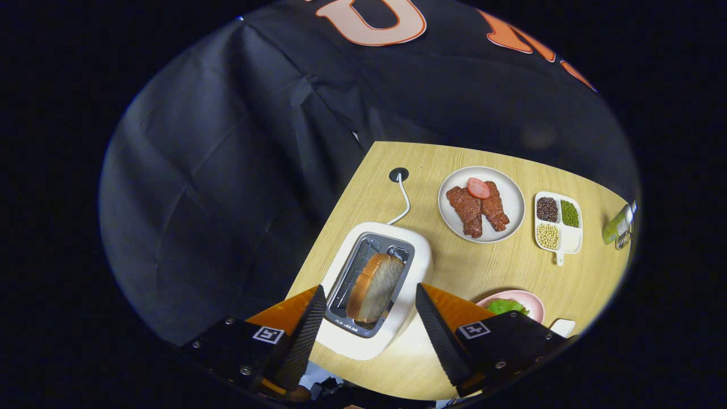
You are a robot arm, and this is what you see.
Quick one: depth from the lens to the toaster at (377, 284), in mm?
~177 millimetres
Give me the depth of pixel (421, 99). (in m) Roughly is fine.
~0.51 metres
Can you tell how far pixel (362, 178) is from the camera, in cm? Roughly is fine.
~57 centimetres
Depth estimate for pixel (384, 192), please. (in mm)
~504 millimetres
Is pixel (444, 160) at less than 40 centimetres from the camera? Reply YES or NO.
NO
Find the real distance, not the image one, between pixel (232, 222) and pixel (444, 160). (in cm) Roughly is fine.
~72 centimetres
